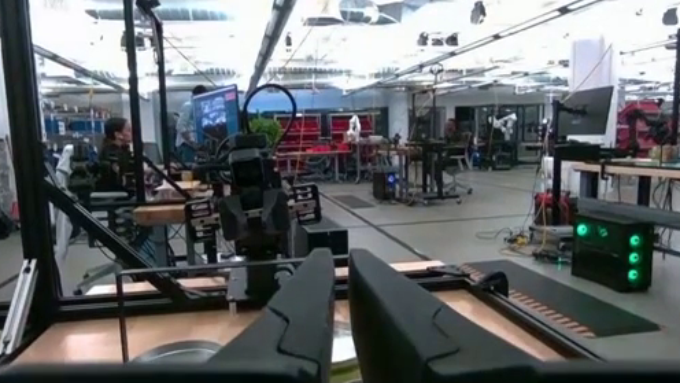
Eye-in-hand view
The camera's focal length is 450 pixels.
Tell me which of pixel (x=536, y=55) and pixel (x=87, y=326) sits nearer to the lens.
pixel (x=87, y=326)
Work out whether pixel (x=399, y=310) or pixel (x=649, y=169) is the more distant one.
pixel (x=649, y=169)
Along the viewing direction, how far away is pixel (x=602, y=234)? Roughly is fine.
3.5 meters
What's the depth to pixel (x=539, y=2)? Roughly is fine.
5.4 meters
Quick one: depth of pixel (x=543, y=295)? Roughly is fine.
3.2 meters
